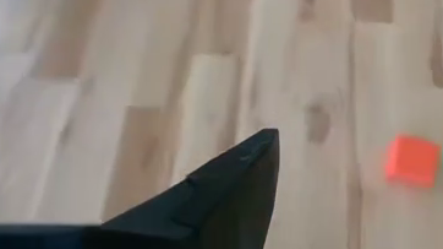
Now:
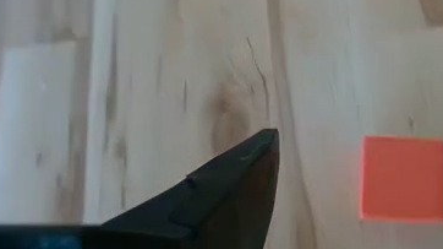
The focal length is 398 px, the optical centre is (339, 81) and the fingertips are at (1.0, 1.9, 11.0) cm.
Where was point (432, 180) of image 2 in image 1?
[433, 159]
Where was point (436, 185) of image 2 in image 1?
[434, 162]
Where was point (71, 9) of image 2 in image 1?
[234, 37]
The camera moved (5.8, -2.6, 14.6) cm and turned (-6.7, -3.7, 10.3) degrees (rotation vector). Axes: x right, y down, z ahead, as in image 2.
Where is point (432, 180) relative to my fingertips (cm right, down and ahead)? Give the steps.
Same point in image 1: (433, 159)
Lens distortion: small
Without the rotation = (433, 159) rotated by (6.7, 3.7, -10.3) degrees = (467, 92)
Disparity in y = 92 - 180 = -88 px
Pixels from centre = 92 - 81 = 11 px
Depth = (focal length × move down - pixels from centre × move ahead) / disparity = (398 × (-2.6) - 11 × 14.6) / (-88) = (-1034.8 - 160.6) / (-88) = -1195.4 / (-88) = 13.6 cm
Right of the camera = (x - centre x) × depth / focal length = (432 - 339) × 13.6 / 398 = 3.2 cm
Down from the camera = (y - centre y) × depth / focal length = (180 - 81) × 13.6 / 398 = 3.4 cm
Offset = (right, down, depth) - fingertips = (3.2, 3.4, 13.6) - (1.0, 1.9, 11.0) = (2.2, 1.5, 2.6) cm
Would the fingertips close on that exact spot? no
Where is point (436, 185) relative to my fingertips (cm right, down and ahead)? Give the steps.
Same point in image 1: (434, 162)
Lens distortion: small
Without the rotation = (434, 162) rotated by (6.7, 3.7, -10.3) degrees = (469, 95)
Disparity in y = 95 - 185 = -90 px
Pixels from centre = 95 - 81 = 14 px
Depth = (focal length × move down - pixels from centre × move ahead) / disparity = (398 × (-2.6) - 14 × 14.6) / (-90) = (-1034.8 - 204.4) / (-90) = -1239.2 / (-90) = 13.8 cm
Right of the camera = (x - centre x) × depth / focal length = (436 - 339) × 13.8 / 398 = 3.4 cm
Down from the camera = (y - centre y) × depth / focal length = (185 - 81) × 13.8 / 398 = 3.6 cm
Offset = (right, down, depth) - fingertips = (3.4, 3.6, 13.8) - (1.0, 1.9, 11.0) = (2.4, 1.7, 2.8) cm
Would the fingertips close on that exact spot? no
